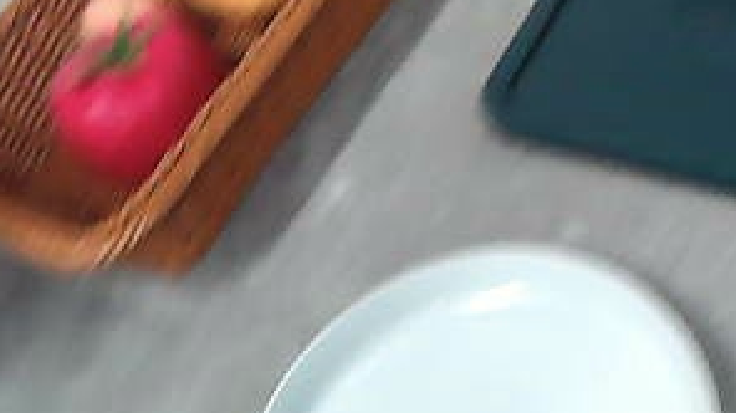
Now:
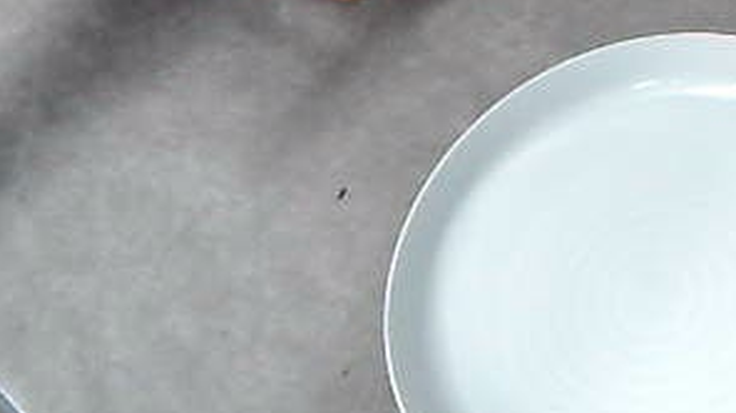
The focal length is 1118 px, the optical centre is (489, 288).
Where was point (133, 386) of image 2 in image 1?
out of view
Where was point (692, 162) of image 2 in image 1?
[496, 361]
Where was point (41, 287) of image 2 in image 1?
out of view
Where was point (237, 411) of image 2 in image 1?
out of view
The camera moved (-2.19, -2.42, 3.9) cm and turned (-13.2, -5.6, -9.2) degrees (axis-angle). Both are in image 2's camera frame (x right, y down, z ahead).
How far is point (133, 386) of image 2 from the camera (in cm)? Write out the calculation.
In image 1: out of view, so can't triangulate
Estimated depth ≈ 45.0 cm
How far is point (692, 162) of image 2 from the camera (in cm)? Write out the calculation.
In image 1: (496, 361)
Lens distortion: small
Without the rotation = (496, 361) rotated by (13.2, 5.6, 9.2) degrees = (615, 111)
Shift in x = 615 − 692 = -77 px
Pixels from centre = 615 − 489 = 126 px
Depth = (focal length × move right − pixels from centre × move ahead) / shift = (1118 × (-2.19) − 126 × 3.9) / (-77) = (-2448.42 − 491.4) / (-77) = -2939.82 / (-77) = 38.2 cm
